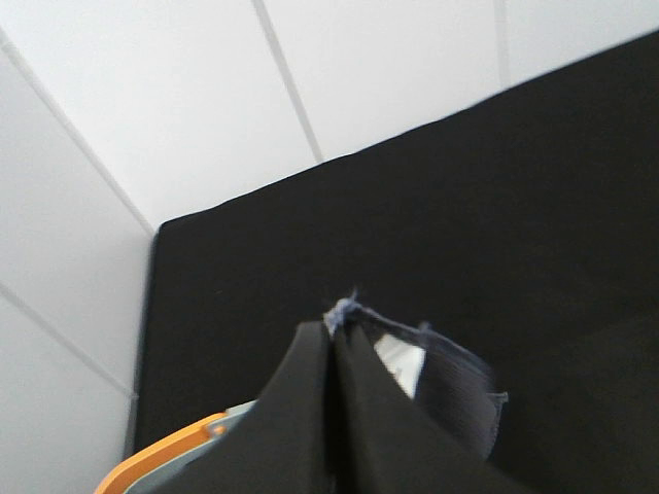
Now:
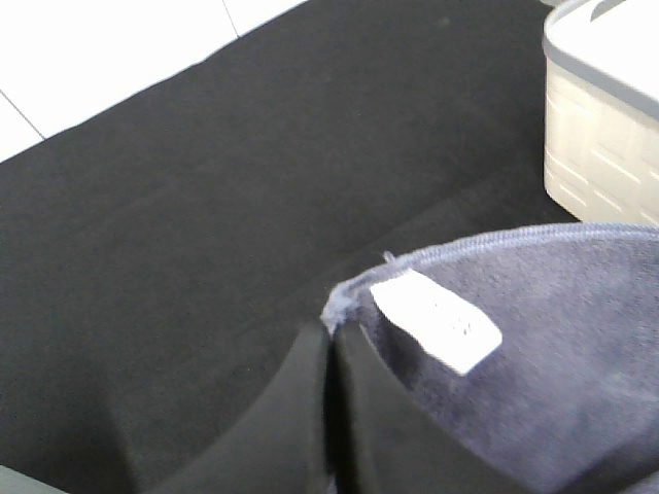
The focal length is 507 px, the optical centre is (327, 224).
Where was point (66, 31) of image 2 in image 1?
[369, 73]
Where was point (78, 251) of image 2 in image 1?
[360, 260]
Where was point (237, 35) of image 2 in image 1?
[503, 86]
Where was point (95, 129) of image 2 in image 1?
[367, 157]
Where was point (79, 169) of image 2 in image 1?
[356, 190]
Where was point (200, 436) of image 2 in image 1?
[493, 449]
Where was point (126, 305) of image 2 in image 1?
[408, 314]
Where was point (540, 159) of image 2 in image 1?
out of view
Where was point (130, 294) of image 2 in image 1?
[411, 306]
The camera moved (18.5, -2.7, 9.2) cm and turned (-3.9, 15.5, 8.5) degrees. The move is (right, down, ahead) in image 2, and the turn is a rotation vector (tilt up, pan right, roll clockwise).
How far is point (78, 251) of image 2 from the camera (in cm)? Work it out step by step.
Same point in image 1: (360, 260)
Lens distortion: small
Corrected for the turn = (360, 260) rotated by (3.9, -15.5, -8.5) degrees = (224, 231)
Disparity in x = 224 - 78 = 146 px
Pixels from centre = 224 - 327 = -103 px
Depth = (focal length * move right - pixels from centre * move ahead) / disparity = (507 * 18.5 - (-103) * 9.2) / 146 = (9379.5 - (-947.6)) / 146 = 10327.1 / 146 = 70.7 cm
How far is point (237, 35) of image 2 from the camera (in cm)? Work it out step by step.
Same point in image 1: (503, 86)
Lens distortion: small
Corrected for the turn = (503, 86) rotated by (3.9, -15.5, -8.5) degrees = (338, 42)
Disparity in x = 338 - 237 = 101 px
Pixels from centre = 338 - 327 = 11 px
Depth = (focal length * move right - pixels from centre * move ahead) / disparity = (507 * 18.5 - 11 * 9.2) / 101 = (9379.5 - 101.2) / 101 = 9278.3 / 101 = 91.9 cm
